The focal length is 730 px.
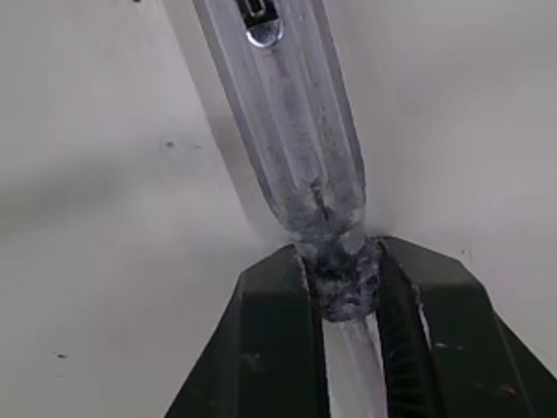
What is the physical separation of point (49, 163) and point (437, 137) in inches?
1.98

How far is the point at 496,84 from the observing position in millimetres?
90

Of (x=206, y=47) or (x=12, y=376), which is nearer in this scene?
(x=206, y=47)

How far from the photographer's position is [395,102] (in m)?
0.091

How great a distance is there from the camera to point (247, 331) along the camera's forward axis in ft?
0.251

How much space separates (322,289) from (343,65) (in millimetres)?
32

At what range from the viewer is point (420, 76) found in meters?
0.089

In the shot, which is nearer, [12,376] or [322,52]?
[322,52]

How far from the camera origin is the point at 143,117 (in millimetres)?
91

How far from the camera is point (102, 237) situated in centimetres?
9.9

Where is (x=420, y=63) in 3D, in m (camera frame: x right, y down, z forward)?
(0.017, -0.018, 0.089)

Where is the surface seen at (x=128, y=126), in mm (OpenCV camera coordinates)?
(-19, -10, 92)

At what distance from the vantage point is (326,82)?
0.290 ft

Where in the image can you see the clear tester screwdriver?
(269,76)

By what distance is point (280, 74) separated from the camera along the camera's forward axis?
0.281 ft

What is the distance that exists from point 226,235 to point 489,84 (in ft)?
0.130

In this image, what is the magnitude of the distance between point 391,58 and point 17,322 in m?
0.064
